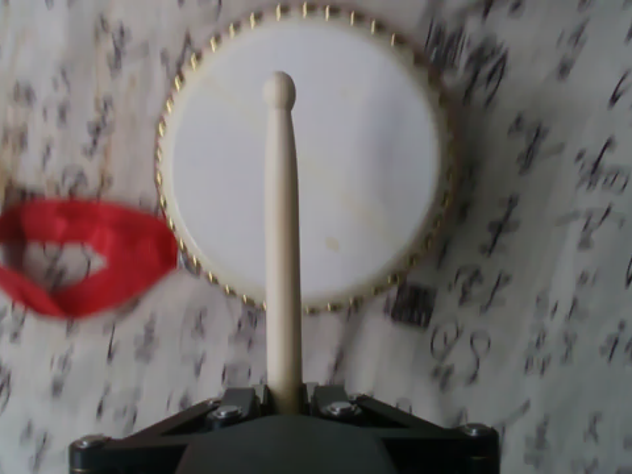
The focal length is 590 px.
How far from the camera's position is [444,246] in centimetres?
43.1

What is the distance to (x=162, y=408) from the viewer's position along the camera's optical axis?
18.15 inches

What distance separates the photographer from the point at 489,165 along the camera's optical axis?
41.8 cm

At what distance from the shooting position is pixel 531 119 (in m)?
0.409

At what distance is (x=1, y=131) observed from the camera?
42.9 cm

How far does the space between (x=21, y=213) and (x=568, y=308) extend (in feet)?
1.322

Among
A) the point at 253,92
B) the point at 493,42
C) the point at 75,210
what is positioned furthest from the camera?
the point at 75,210

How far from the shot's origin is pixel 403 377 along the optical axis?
44.8cm

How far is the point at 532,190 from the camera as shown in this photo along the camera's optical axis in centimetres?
42.0

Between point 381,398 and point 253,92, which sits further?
point 381,398

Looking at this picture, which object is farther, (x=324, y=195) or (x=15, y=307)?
(x=15, y=307)

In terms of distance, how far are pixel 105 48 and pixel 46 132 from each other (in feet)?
0.249

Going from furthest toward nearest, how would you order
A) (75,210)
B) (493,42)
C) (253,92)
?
(75,210)
(493,42)
(253,92)

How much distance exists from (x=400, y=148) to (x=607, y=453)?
30.6cm

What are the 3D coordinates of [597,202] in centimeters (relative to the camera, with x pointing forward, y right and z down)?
(41.9, 19.4, -2.4)

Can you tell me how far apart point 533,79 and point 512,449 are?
0.881 ft

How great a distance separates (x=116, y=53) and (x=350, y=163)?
0.212 meters

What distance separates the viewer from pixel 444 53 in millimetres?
397

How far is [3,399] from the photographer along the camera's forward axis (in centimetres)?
46.6

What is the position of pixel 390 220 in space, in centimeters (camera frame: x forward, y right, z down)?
(31.3, 3.9, -0.9)

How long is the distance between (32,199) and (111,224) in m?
0.069

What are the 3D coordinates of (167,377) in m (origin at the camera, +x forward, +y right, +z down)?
(0.457, -0.114, 0.108)

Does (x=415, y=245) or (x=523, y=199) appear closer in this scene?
(x=415, y=245)
